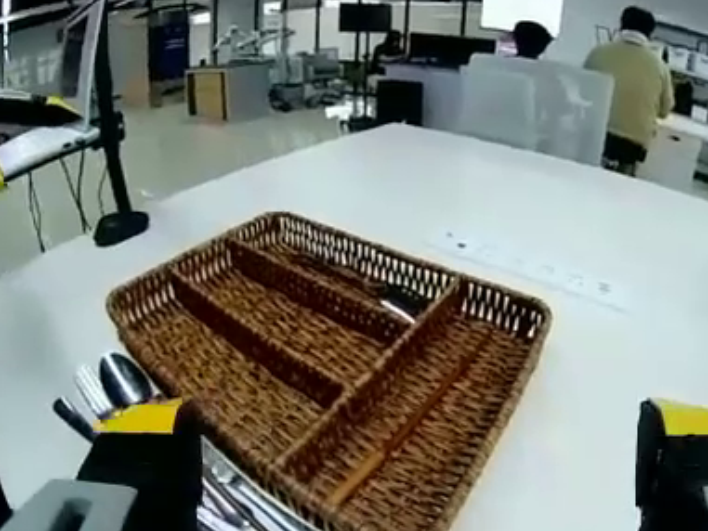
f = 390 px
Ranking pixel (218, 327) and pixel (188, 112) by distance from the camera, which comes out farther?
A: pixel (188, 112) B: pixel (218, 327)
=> A
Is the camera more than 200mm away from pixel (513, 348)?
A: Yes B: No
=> A
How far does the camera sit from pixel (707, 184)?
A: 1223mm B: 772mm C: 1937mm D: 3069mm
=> C
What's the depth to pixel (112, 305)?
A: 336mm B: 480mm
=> A
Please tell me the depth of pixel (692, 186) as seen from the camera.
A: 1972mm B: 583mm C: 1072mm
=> A
